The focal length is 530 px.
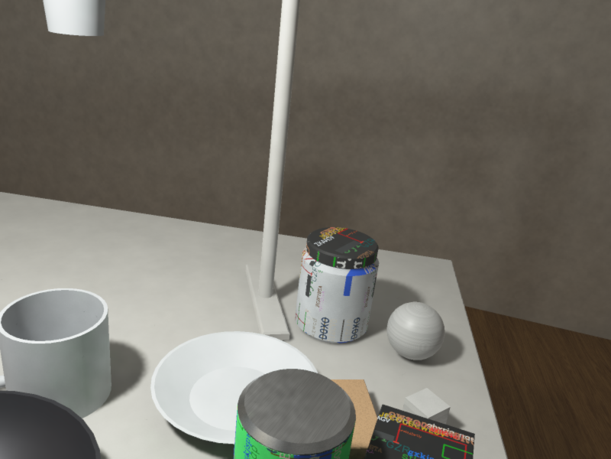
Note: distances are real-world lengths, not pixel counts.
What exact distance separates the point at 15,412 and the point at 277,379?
21.2 cm

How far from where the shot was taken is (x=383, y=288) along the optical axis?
707 millimetres

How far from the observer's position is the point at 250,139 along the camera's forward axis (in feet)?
8.64

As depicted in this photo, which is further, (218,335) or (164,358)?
(218,335)

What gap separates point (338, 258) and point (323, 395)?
21.6 centimetres

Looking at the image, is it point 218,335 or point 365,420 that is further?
point 218,335

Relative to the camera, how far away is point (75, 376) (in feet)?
1.39

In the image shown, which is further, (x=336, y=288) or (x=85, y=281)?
(x=85, y=281)

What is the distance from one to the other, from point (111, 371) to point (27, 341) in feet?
0.38

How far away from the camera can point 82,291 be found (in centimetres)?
47.3

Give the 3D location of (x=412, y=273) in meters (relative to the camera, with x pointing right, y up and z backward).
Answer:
(0.153, -0.063, -0.758)

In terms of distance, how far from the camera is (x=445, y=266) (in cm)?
79.1

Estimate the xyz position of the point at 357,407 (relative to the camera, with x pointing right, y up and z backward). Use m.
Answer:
(0.045, -0.154, -0.459)

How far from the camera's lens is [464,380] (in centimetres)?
54.4

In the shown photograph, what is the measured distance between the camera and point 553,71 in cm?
215.2

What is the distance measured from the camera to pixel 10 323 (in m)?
0.44
